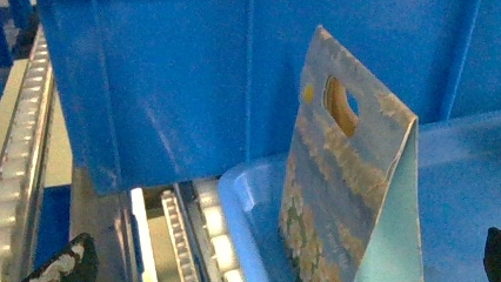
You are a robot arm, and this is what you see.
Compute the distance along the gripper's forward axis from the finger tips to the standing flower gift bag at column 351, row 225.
0.098 m

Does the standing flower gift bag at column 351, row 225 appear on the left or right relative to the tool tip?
right

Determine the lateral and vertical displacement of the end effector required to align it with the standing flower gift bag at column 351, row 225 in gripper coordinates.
0.037 m to the right, then 0.079 m down

